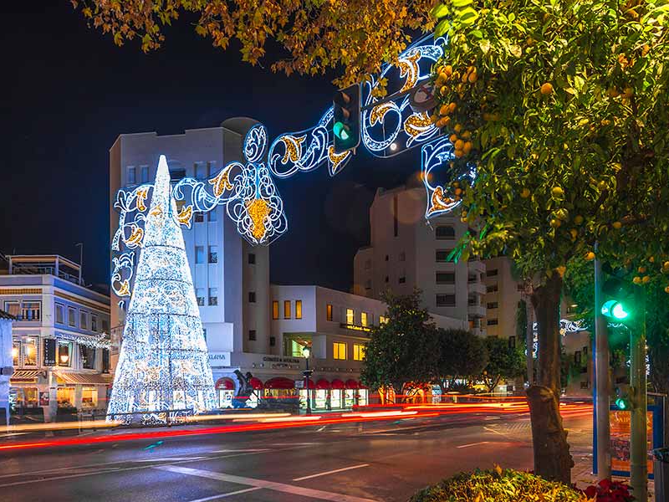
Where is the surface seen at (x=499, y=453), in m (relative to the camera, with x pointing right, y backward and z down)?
(5.07, -23.06, 6.21)

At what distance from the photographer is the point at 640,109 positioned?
593 centimetres

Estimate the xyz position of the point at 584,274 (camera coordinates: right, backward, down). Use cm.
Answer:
(686, -2065, 65)

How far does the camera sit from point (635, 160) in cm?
652

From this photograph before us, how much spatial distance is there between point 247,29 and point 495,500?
18.2 feet

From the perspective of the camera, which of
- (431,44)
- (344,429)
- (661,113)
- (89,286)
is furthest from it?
(89,286)

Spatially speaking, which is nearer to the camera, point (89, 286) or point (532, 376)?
point (532, 376)

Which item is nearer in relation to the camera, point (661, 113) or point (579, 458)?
point (661, 113)

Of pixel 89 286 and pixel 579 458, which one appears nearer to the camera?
pixel 579 458

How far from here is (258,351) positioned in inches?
2341

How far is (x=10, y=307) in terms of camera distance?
56.4 metres

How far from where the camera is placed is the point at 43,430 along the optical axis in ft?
106

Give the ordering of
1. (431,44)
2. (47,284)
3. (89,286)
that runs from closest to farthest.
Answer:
1. (431,44)
2. (47,284)
3. (89,286)

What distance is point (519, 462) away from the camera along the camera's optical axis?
20416 millimetres

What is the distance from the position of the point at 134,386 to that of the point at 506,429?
16899mm

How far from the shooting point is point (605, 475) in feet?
34.7

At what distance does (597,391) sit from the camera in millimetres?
10821

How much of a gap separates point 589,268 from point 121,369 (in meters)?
20.0

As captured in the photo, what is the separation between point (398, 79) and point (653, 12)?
8794mm

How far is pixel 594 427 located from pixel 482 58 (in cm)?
950

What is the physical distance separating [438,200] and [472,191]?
16.9 feet

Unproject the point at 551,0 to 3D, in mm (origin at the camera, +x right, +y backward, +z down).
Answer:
(1715, -5952, -1982)

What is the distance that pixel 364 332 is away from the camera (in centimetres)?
7095
